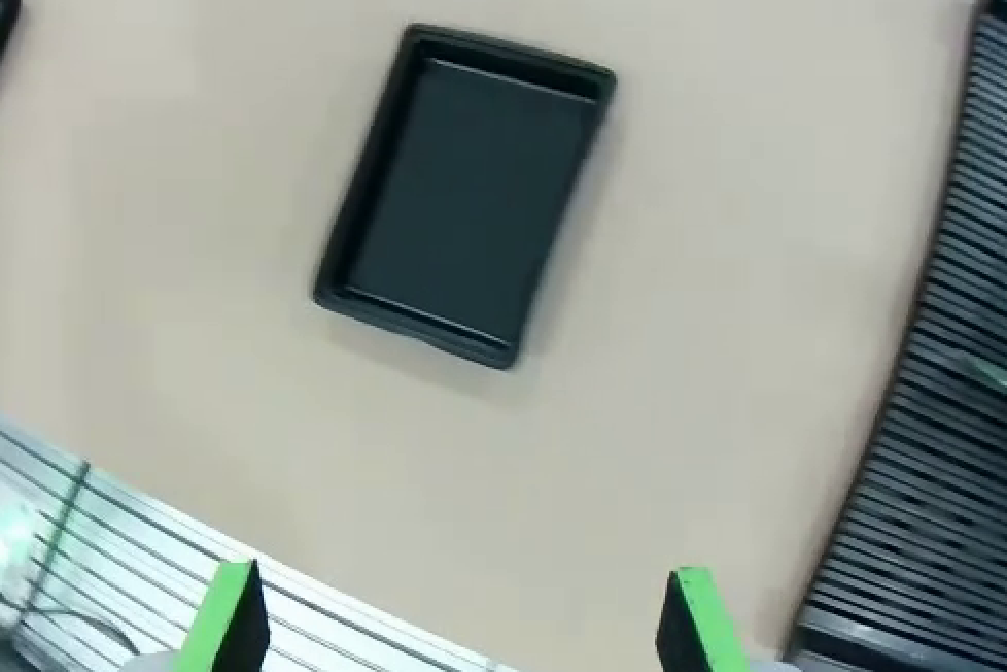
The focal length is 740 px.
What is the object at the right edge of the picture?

It is a long black rack with many narrow slots.

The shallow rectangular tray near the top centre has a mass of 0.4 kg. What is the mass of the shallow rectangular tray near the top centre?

0.4 kg

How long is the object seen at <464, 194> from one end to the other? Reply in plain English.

Around 0.190 metres, longest side.

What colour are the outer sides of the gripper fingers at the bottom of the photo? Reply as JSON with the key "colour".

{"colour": "green"}

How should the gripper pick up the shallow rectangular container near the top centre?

Grip it gently by one raised rim and keep it level as you lift.

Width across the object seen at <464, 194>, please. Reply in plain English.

Somewhere near 0.130 metres.

